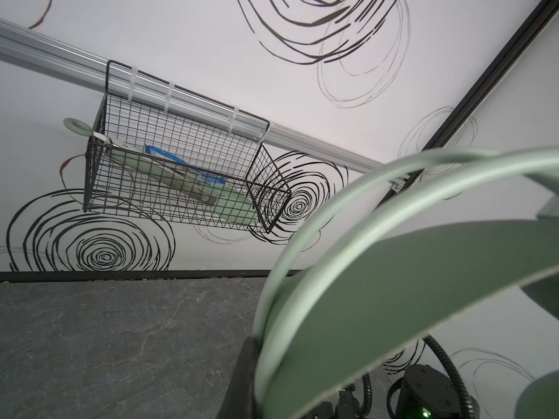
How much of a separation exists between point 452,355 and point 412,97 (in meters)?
0.618

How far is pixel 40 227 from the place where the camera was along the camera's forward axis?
434 mm

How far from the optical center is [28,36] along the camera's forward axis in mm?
265

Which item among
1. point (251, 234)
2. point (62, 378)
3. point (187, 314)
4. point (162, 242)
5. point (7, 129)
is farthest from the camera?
point (251, 234)

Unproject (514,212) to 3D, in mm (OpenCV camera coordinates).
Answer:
(536, 6, 576)

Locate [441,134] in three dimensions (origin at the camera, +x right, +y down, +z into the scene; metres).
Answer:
(0.454, -0.196, 0.697)

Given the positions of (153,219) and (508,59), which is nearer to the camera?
(153,219)

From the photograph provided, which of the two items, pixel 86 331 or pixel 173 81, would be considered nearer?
pixel 173 81

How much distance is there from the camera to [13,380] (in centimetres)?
32.9

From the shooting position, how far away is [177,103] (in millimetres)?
365

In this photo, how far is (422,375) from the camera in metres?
0.287

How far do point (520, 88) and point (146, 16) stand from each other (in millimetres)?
803

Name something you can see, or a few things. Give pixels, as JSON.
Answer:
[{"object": "headband", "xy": [402, 290]}]

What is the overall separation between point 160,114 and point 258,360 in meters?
0.404

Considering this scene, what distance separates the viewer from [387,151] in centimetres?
67.8

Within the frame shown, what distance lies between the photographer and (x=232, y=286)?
0.660 metres

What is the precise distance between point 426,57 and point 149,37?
0.552 metres

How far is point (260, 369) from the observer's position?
6.9cm
